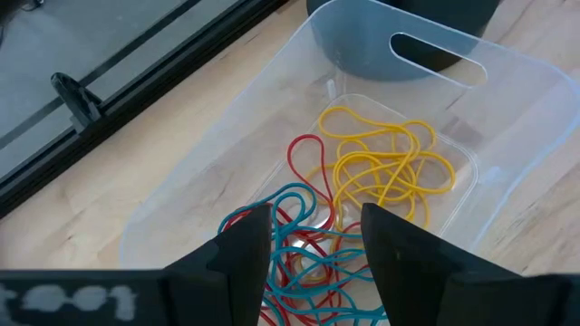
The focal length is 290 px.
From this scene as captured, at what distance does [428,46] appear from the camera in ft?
0.688

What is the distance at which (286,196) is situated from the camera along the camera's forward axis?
8.30 inches

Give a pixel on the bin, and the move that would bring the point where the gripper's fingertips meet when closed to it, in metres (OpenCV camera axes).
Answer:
(507, 118), offset (0.144, -0.053, 0.098)

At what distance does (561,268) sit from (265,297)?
176mm

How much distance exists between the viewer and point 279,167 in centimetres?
22.9

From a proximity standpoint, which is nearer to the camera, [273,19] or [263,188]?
[263,188]

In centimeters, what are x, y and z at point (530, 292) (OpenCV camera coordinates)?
(3.3, 1.8, 4.0)

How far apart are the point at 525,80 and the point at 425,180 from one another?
82mm

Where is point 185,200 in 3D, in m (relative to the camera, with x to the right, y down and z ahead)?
(-0.086, 0.028, 0.236)

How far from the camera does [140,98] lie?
27.1cm

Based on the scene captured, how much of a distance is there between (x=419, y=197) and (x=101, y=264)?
9.63 inches

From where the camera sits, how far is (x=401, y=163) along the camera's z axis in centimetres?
19.8

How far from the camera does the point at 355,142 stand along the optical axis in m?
0.219

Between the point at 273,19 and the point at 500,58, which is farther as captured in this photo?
the point at 273,19

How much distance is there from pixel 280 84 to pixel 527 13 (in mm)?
210

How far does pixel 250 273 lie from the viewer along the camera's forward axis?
0.073m

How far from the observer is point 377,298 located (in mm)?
182
